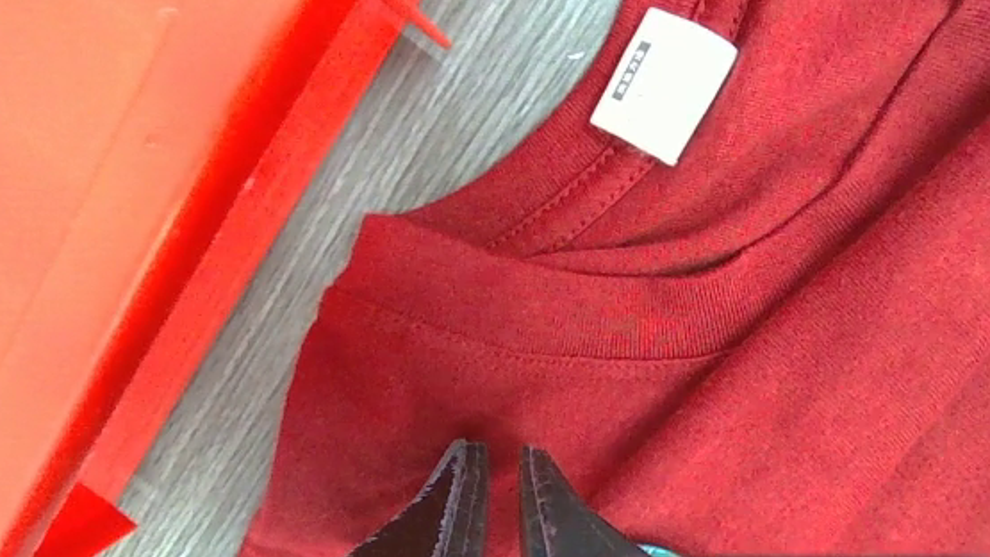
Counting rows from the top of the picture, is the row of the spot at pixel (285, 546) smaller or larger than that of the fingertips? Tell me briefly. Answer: The row number is larger for the spot at pixel (285, 546).
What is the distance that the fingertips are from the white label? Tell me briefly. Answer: Distance from the fingertips to the white label: 8.7 centimeters.
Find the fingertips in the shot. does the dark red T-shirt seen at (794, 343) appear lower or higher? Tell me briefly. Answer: In the shot, the dark red T-shirt seen at (794, 343) appears higher than the fingertips.
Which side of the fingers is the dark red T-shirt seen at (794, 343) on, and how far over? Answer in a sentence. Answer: Compared with the fingertips, the dark red T-shirt sits off to the side by 6.2 centimeters to the right.
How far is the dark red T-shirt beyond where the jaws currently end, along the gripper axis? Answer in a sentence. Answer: The gripper's remaining advance to be level with the dark red T-shirt is 1.8 centimeters.
